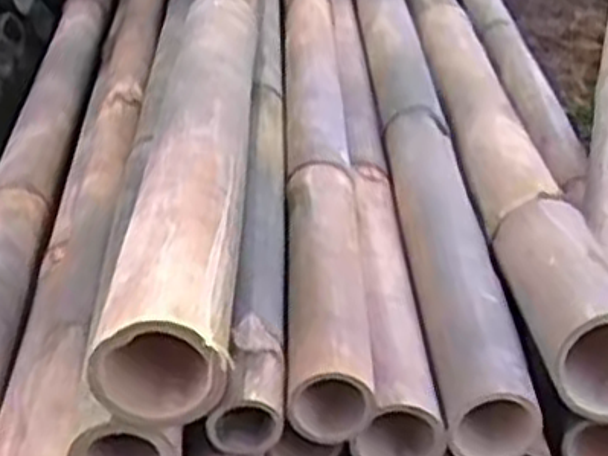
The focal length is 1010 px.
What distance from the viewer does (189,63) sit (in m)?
0.952

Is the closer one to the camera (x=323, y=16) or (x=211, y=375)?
(x=211, y=375)

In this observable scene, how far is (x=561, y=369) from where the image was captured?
73.1cm

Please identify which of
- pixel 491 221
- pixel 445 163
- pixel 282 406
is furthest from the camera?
pixel 445 163

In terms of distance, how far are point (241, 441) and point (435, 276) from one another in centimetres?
25.3

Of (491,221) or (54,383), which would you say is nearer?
(54,383)

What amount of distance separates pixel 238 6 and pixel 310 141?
210mm

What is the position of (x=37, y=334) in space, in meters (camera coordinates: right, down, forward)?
(-0.216, 0.086, 0.838)

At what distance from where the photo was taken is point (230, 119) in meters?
0.848

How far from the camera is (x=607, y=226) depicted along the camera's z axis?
992 millimetres

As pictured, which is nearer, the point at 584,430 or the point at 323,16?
the point at 584,430

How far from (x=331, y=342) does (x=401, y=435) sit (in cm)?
8.6

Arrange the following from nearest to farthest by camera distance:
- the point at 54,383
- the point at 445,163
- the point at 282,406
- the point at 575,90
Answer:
the point at 282,406 → the point at 54,383 → the point at 445,163 → the point at 575,90

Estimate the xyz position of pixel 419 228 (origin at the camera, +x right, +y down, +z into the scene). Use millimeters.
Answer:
(105, 0, 911)

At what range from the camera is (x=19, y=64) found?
1.805m

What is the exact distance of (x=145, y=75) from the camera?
116.4 centimetres

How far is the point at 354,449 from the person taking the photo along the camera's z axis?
715 mm

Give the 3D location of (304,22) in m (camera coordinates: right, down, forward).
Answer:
(0.000, -0.258, 1.265)

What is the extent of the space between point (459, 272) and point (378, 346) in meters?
0.137

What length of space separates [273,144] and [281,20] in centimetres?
37.9

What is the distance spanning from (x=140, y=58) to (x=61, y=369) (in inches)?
21.90

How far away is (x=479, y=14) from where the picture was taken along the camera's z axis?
5.872 feet

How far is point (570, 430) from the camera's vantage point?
753mm
